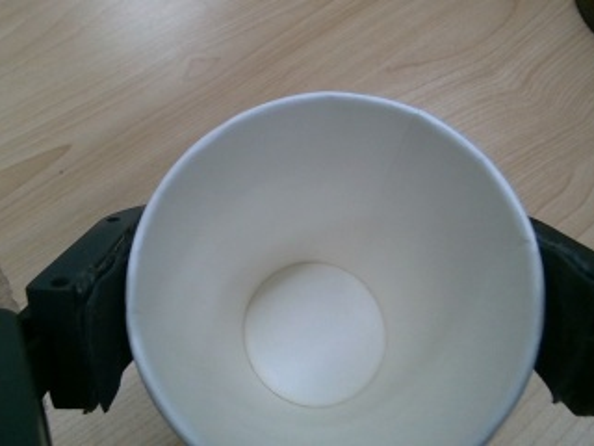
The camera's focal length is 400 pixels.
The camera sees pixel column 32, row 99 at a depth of 18 cm.
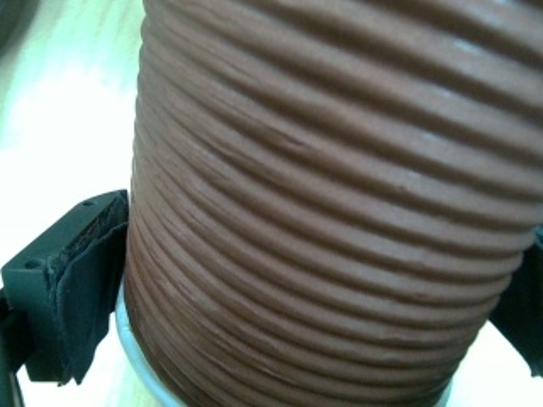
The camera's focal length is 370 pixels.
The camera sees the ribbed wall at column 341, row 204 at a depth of 5 cm.
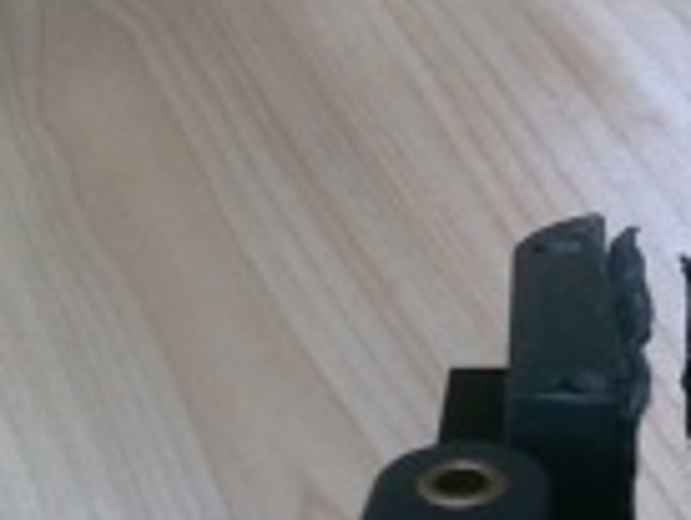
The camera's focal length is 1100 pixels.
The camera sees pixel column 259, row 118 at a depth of 21 cm.
